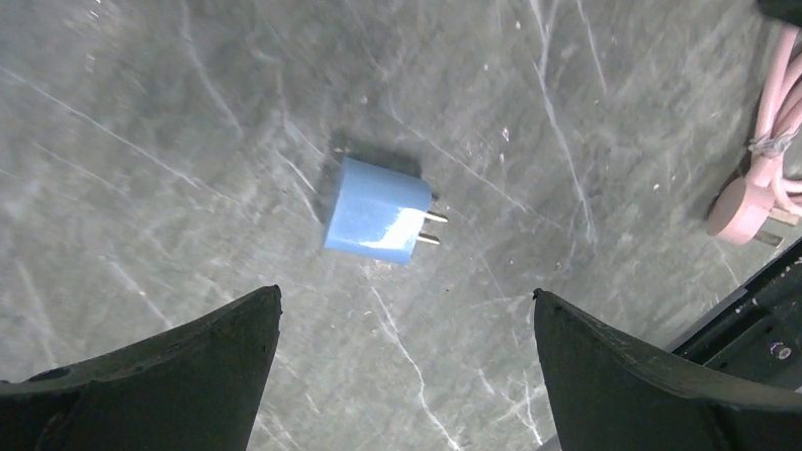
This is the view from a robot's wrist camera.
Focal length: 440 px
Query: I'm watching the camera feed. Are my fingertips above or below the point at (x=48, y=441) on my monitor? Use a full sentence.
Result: In the picture, the fingertips are above the point at (x=48, y=441).
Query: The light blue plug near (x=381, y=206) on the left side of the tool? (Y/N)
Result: Y
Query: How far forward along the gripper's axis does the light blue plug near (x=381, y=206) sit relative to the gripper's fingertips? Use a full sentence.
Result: The forward distance from the fingertips along the tool axis to the light blue plug near (x=381, y=206) is 5.8 cm.
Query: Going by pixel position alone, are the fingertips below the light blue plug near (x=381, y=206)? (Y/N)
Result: Y.
